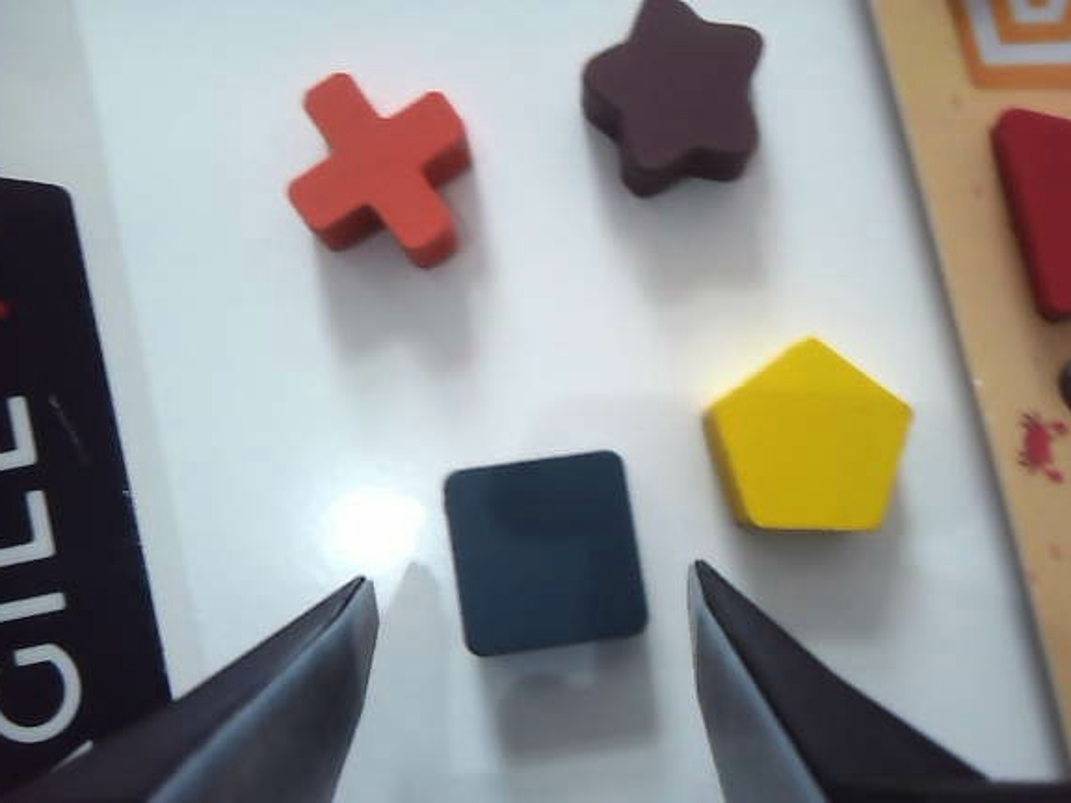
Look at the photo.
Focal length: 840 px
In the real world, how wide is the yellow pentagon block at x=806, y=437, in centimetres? About 3.5 cm across.
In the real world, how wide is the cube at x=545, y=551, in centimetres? About 3.2 cm across.
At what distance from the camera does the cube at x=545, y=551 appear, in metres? 0.145 m from the camera.
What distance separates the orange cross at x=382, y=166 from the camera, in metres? The orange cross at x=382, y=166 sits about 0.149 m away.
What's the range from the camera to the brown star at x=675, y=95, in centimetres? Roughly 15.2 cm from the viewpoint.
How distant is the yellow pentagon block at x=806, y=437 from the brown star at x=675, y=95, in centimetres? The distance is about 6.5 cm.
